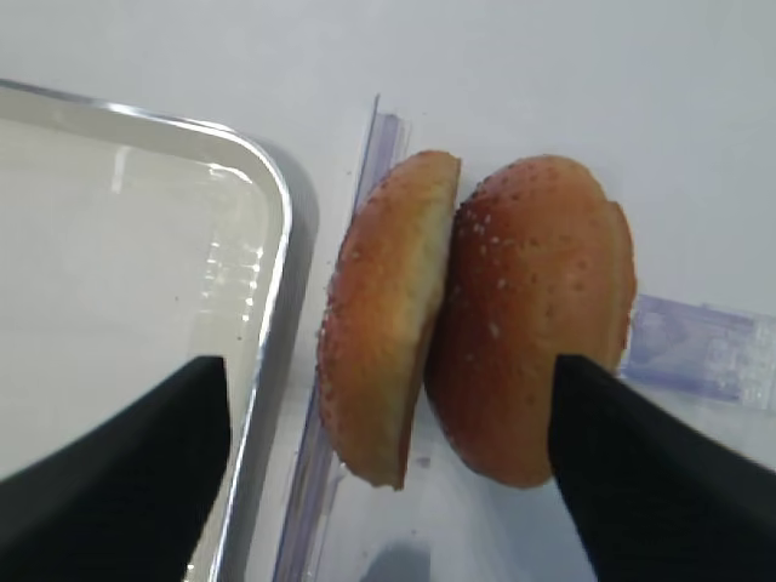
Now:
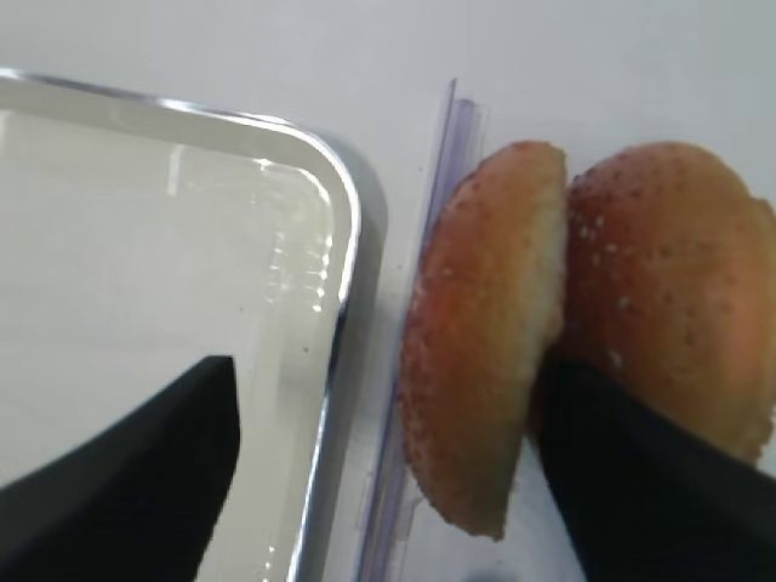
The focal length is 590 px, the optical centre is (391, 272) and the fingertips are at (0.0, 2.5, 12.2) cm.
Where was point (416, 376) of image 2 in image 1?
[328, 345]
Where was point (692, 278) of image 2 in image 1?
[554, 263]
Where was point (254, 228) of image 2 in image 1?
[192, 225]
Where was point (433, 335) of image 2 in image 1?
[342, 308]
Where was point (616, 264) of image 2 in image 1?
[497, 253]
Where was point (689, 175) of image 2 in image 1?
[558, 181]
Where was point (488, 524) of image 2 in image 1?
[388, 472]
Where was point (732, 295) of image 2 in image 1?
[583, 276]
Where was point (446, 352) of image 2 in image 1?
[352, 321]
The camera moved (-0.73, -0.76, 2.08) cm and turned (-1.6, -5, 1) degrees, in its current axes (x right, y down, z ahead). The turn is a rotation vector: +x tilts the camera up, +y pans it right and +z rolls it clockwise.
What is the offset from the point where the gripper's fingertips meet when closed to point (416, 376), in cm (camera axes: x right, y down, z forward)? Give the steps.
Same point in image 1: (328, 345)
Lens distortion: small
Without the rotation = (328, 345) rotated by (1.6, 5, -1) degrees = (381, 329)
Disparity in y = 329 - 376 = -47 px
Pixels from centre = 329 - 272 = 57 px
Depth = (focal length * move down - pixels from centre * move ahead) / disparity = (590 * (-0.76) - 57 * 2.08) / (-47) = (-448.4 - 118.56) / (-47) = -566.96 / (-47) = 12.1 cm
Right of the camera = (x - centre x) * depth / focal length = (416 - 391) * 12.1 / 590 = 0.5 cm
Down from the camera = (y - centre y) * depth / focal length = (376 - 272) * 12.1 / 590 = 2.1 cm
From the fingertips = (right, down, depth) - fingertips = (0.5, 2.1, 12.1) - (0.0, 2.5, 12.2) = (0.5, -0.4, -0.1) cm
Between the fingers? yes
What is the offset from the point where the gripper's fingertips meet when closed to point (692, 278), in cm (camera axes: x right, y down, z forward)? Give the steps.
Same point in image 1: (554, 263)
Lens distortion: small
Without the rotation = (554, 263) rotated by (1.6, 5, -1) degrees = (611, 243)
Disparity in x = 611 - 692 = -81 px
Pixels from centre = 611 - 391 = 220 px
Depth = (focal length * move right - pixels from centre * move ahead) / disparity = (590 * (-0.73) - 220 * 2.08) / (-81) = (-430.7 - 457.6) / (-81) = -888.3 / (-81) = 11.0 cm
Right of the camera = (x - centre x) * depth / focal length = (692 - 391) * 11.0 / 590 = 5.6 cm
Down from the camera = (y - centre y) * depth / focal length = (278 - 272) * 11.0 / 590 = 0.1 cm
From the fingertips = (right, down, depth) - fingertips = (5.6, 0.1, 11.0) - (0.0, 2.5, 12.2) = (5.6, -2.4, -1.2) cm
Between the fingers? no
